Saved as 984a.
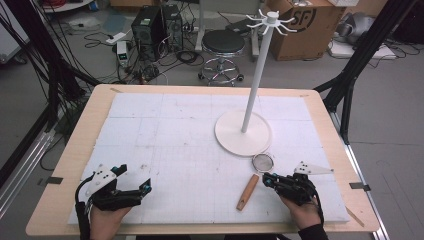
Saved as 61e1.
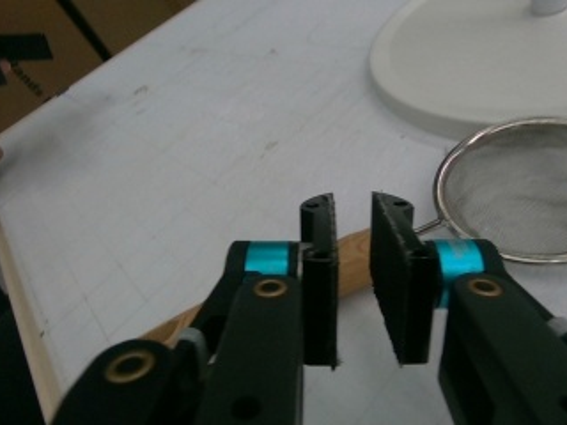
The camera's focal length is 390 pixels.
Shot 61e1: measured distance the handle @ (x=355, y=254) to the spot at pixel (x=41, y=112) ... 508 millimeters
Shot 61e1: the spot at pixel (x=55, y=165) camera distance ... 363 millimeters
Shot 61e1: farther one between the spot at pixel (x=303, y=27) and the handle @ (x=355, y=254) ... the spot at pixel (x=303, y=27)
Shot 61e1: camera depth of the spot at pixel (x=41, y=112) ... 504 millimeters
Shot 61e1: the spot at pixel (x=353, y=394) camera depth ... 124 millimeters
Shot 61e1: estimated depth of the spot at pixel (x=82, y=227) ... 269 millimeters
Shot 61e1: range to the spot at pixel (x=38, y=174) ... 365 millimeters
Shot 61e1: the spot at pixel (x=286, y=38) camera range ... 348 millimeters
